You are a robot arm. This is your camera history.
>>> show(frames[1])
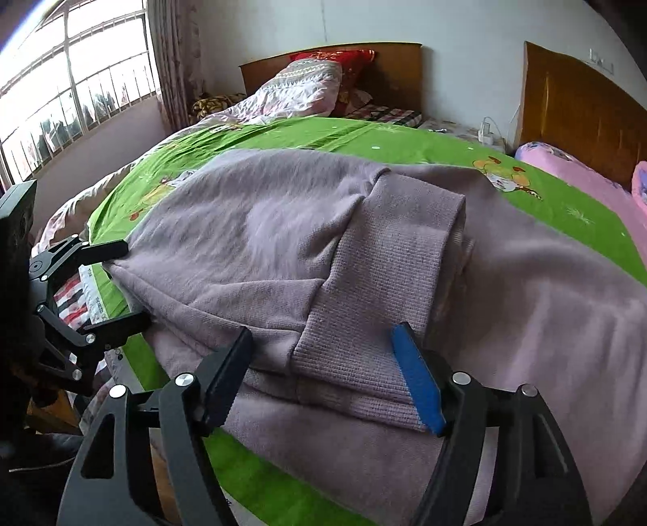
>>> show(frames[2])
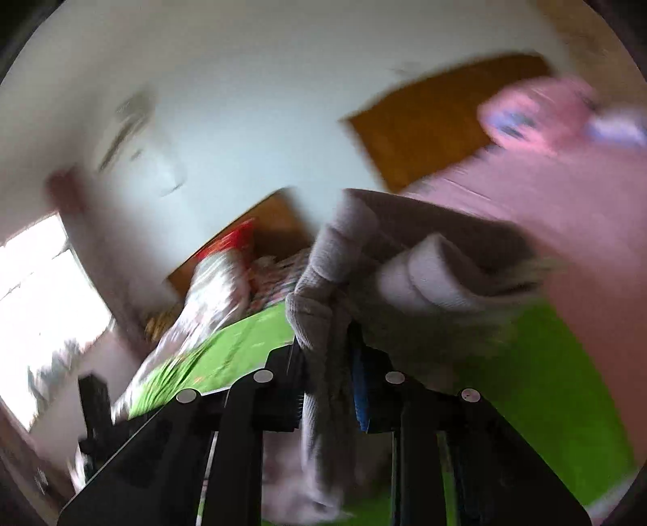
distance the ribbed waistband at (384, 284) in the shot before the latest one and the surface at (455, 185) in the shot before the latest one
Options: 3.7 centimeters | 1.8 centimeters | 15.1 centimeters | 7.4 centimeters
15.1 centimeters
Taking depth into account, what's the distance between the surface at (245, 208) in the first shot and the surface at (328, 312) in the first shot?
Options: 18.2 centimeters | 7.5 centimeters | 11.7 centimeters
11.7 centimeters
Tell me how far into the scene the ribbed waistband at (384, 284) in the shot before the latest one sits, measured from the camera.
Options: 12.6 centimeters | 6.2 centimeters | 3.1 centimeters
12.6 centimeters
